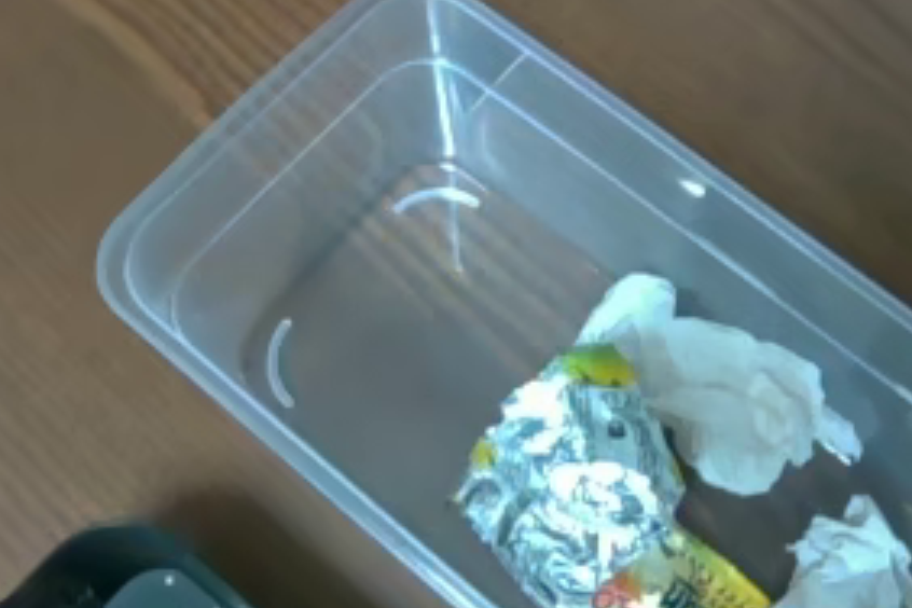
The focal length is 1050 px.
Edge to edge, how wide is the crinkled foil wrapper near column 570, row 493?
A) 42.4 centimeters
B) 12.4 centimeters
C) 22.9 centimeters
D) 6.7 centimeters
D) 6.7 centimeters

